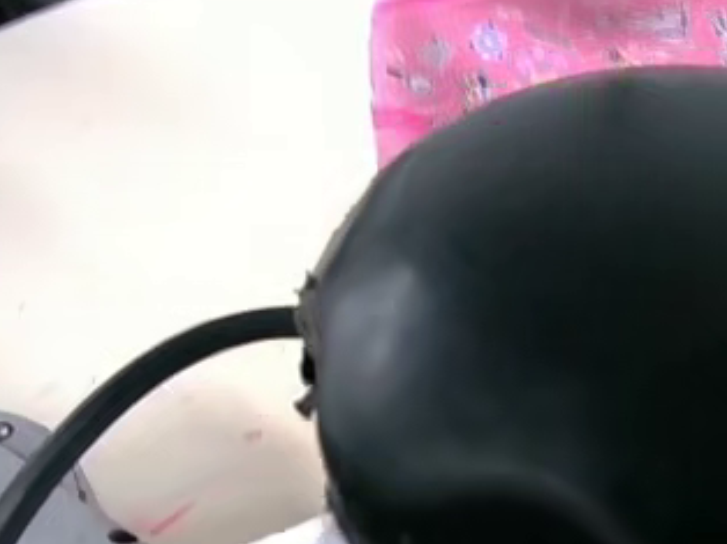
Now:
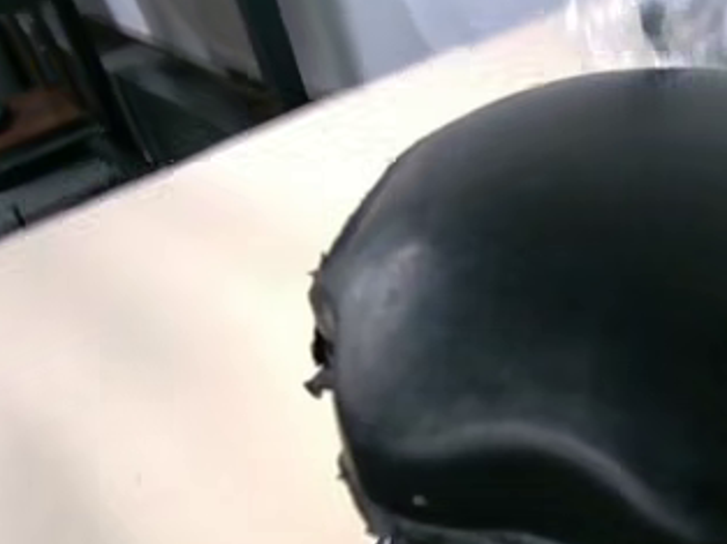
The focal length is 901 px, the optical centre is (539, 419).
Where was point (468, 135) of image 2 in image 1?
on the gripper
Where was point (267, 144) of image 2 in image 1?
out of view
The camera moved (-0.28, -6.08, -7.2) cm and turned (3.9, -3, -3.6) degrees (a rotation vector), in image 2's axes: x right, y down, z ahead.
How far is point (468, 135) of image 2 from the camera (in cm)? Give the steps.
Same point in image 1: it moves with the camera, so can't triangulate
Depth ≈ 6.1 cm
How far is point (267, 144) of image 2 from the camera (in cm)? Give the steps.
Same point in image 1: out of view, so can't triangulate
Depth ≈ 78.3 cm
